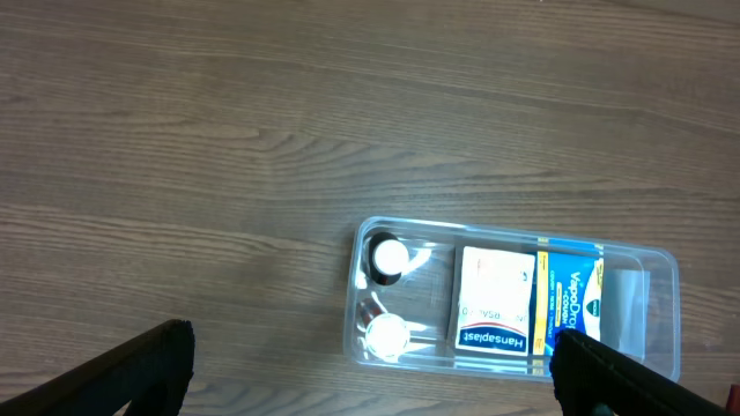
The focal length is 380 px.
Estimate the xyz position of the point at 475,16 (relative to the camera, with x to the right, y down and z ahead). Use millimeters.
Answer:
(137, -255, 495)

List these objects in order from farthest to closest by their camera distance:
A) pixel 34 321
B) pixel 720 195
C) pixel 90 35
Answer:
1. pixel 720 195
2. pixel 90 35
3. pixel 34 321

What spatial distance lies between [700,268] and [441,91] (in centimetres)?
40.6

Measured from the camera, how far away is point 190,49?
0.44 meters

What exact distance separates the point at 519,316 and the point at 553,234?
125mm

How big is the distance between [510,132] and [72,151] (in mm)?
514

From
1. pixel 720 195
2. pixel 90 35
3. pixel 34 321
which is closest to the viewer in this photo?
pixel 34 321

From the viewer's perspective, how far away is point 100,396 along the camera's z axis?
6.4 cm

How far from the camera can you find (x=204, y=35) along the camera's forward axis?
17.66 inches

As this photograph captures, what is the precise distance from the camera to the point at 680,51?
1.721 feet

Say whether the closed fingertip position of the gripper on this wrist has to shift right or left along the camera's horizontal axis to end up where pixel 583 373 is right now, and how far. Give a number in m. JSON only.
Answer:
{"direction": "right", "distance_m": 0.047}

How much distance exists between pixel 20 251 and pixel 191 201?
179mm

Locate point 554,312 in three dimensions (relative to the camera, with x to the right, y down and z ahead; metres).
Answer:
(0.199, 0.113, 0.407)

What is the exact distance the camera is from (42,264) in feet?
1.29

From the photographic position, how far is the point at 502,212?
1.510 feet

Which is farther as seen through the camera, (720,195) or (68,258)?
(720,195)

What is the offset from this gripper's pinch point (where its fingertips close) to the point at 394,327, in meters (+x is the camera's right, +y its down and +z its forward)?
(0.018, 0.057, 0.191)

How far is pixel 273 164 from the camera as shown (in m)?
0.44

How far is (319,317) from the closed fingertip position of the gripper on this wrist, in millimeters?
339

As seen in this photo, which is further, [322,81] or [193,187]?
[322,81]

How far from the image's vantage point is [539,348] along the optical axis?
0.40 m

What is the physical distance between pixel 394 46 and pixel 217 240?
319mm

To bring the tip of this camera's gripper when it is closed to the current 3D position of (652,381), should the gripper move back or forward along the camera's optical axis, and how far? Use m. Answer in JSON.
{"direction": "back", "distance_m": 0.029}

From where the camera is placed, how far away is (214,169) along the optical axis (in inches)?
16.81

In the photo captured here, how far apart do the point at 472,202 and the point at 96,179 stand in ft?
1.41

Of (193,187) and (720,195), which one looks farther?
(720,195)

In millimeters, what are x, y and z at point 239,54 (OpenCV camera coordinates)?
(-159, -186, 450)
